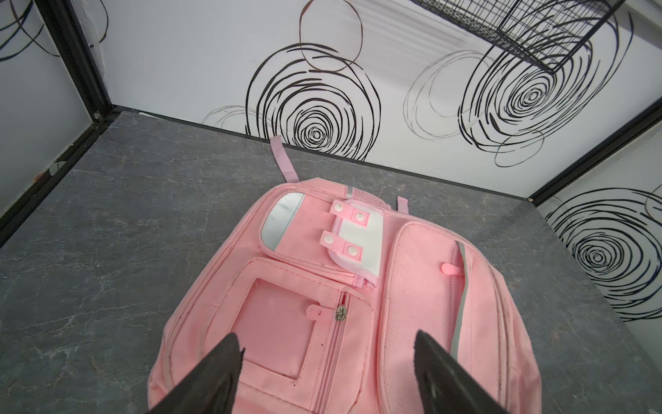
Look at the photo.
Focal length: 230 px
(1) Right or left: which way to slide the gripper toward the pink strap at (281, 157)? Reply in plain English.
Solution: Hmm, left.
(2) How much more forward travel do the fingers need to be level with the pink strap at (281, 157)? Round it. Reply in plain English.
Solution: Approximately 17 in.
(3) Is the separation between the pink buckle at (332, 240) and the tool tip below 4 in? Answer yes or no.
Solution: No
